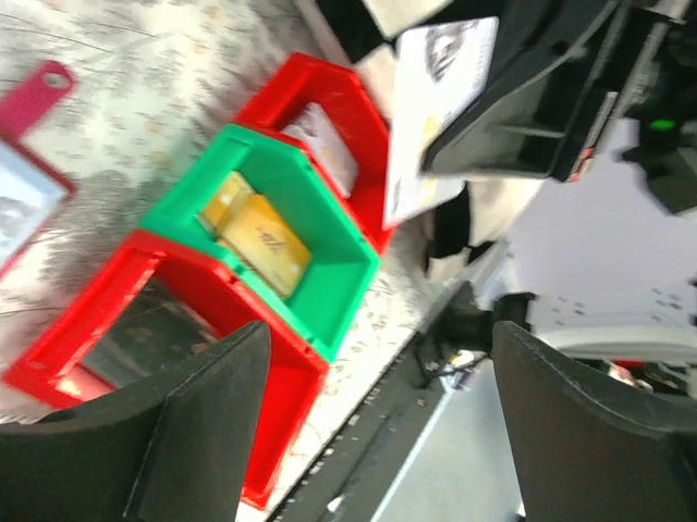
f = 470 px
> is the spot at (585, 472) nearer to camera compared to the spot at (651, 294)
(Y/N)
Y.
> Tell me how far into the scene the spot at (1, 35) sits, measured from the camera. Use millimeters.
311mm.
> Give the 3D distance separating the spot at (129, 119) and the spot at (585, 472). Use millimeters.
383mm.
> The spot at (474, 41) and the spot at (276, 164): which one is nearer to the camera?
The spot at (474, 41).
> The spot at (276, 164) to the spot at (1, 35), how far in millimeters?
189mm.
> How far do you reckon the spot at (474, 41) is from the spot at (651, 294) in millimeters?
444mm.
> Which is closest to the camera between the spot at (406, 97) and the spot at (129, 119)?
The spot at (406, 97).
